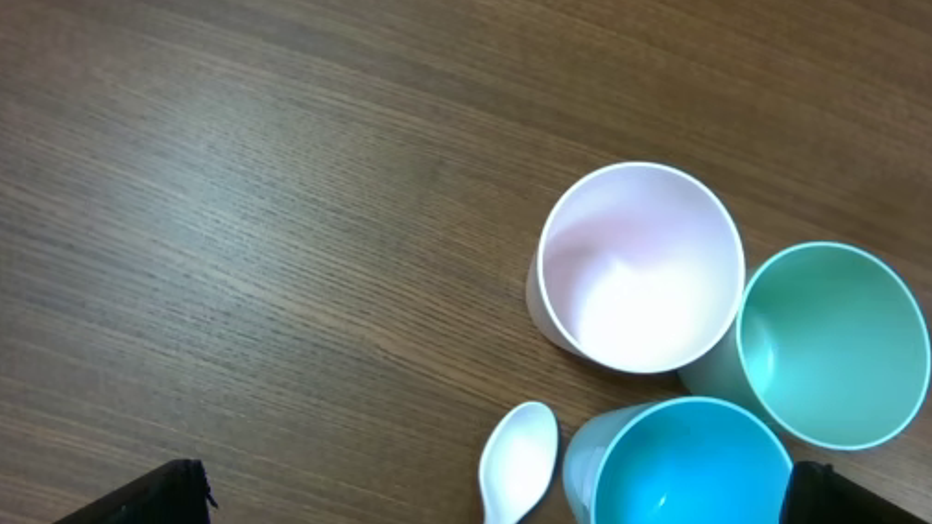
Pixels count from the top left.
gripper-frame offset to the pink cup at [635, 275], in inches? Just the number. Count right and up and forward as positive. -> (2.6, -2.1, 7.4)
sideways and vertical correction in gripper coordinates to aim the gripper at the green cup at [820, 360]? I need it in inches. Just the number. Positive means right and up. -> (5.6, -3.0)
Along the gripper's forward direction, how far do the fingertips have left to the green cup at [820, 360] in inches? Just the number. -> 5.9
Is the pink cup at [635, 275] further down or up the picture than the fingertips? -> up
